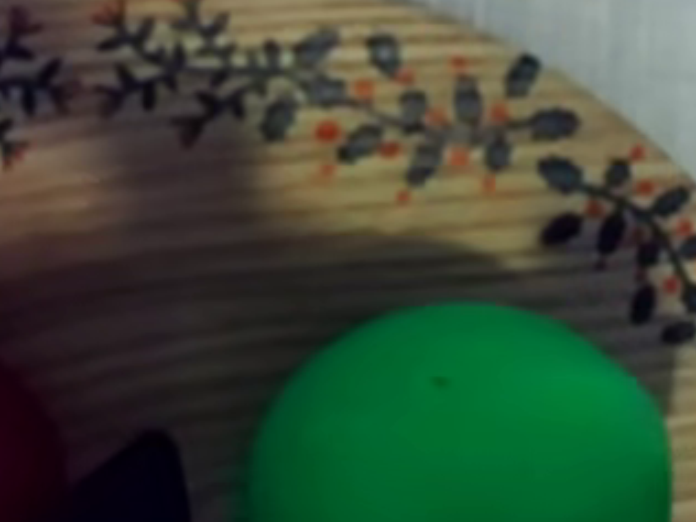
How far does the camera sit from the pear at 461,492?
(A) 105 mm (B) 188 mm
A

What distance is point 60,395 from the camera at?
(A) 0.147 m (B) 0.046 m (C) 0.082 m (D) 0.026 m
A

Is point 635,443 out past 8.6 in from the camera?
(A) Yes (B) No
B

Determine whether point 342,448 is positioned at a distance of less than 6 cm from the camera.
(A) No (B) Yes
A

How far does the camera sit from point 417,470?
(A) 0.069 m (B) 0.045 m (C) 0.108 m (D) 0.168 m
C

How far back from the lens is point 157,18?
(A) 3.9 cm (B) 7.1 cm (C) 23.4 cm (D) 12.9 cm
D

